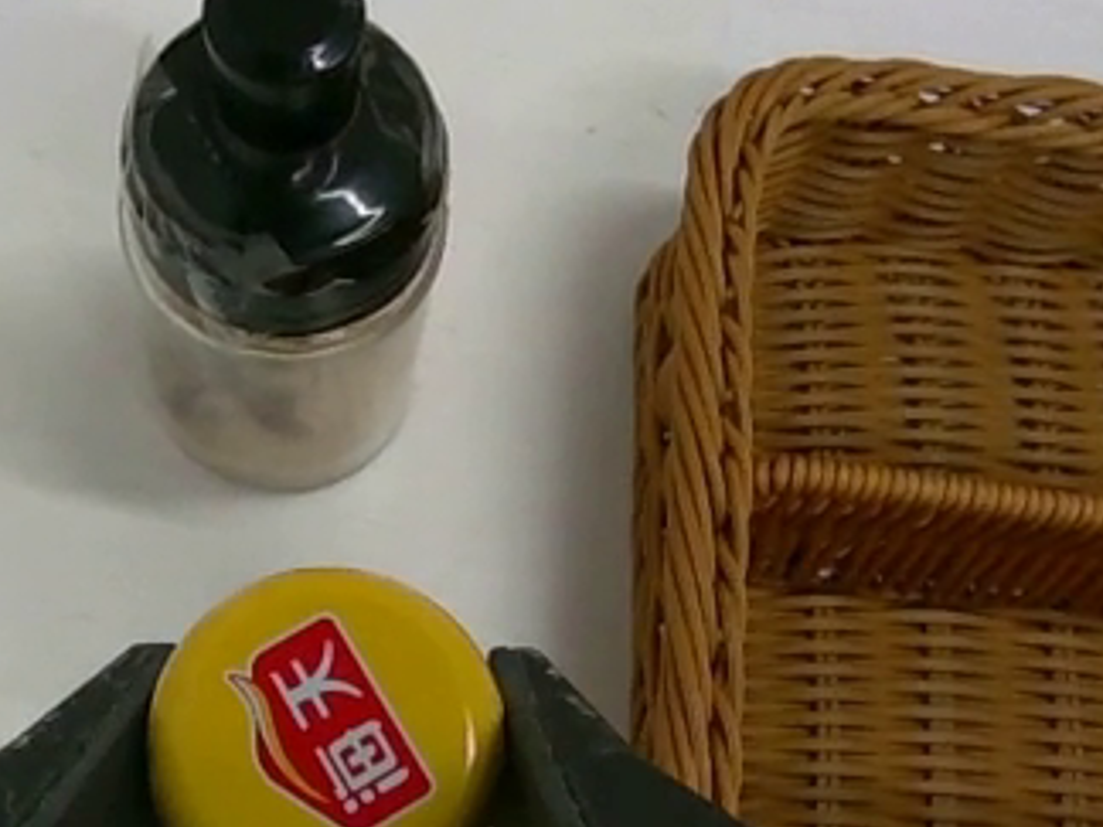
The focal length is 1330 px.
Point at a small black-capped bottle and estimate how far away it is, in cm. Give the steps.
Location: (284, 137)
Opposite edges: (124, 216), (444, 216)
Span in pixels = 444 - 124 = 320 px
Actual span: about 5.7 cm
Distance = focal length * actual span / span in pixels = 1330 * 5.7 / 320 = 23.7 cm
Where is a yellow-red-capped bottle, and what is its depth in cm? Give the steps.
Location: (328, 709)
Opposite edges: (154, 784), (491, 784)
Span in pixels = 491 - 154 = 337 px
Actual span: about 3.0 cm
Distance = focal length * actual span / span in pixels = 1330 * 3.0 / 337 = 11.8 cm
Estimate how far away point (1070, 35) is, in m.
0.383
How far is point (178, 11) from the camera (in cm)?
36.6
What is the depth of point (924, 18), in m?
0.382
